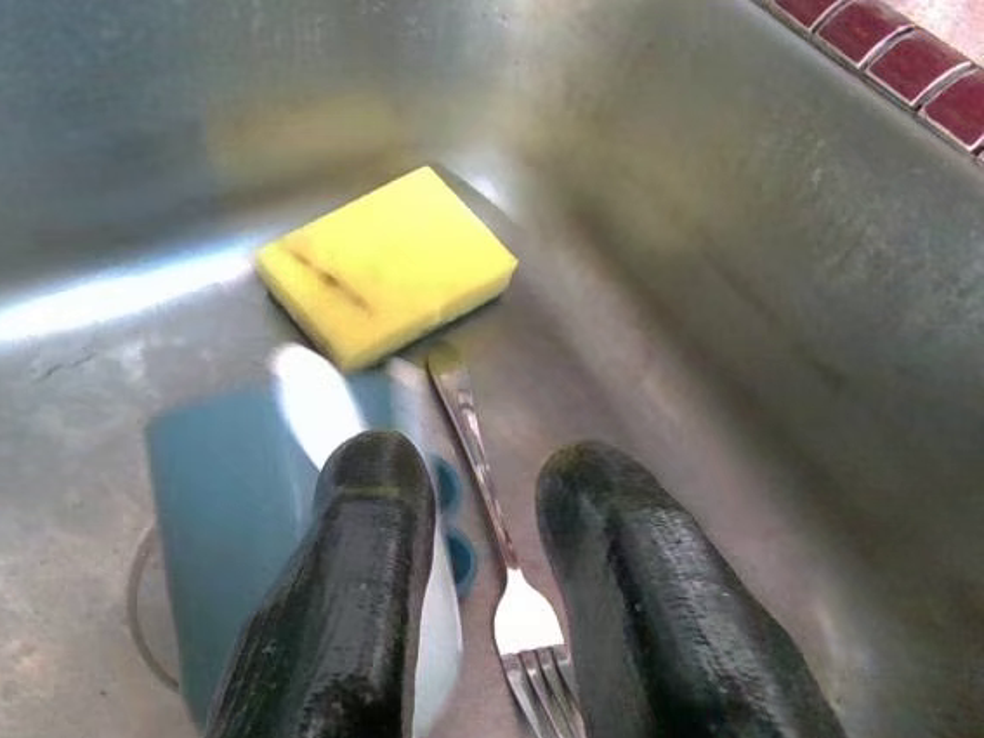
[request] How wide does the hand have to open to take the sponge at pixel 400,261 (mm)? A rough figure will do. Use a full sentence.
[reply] The physical width of the sponge at pixel 400,261 comes out to 89 mm.
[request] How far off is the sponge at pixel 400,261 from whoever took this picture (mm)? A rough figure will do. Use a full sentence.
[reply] The sponge at pixel 400,261 appears at a camera distance of 288 mm.
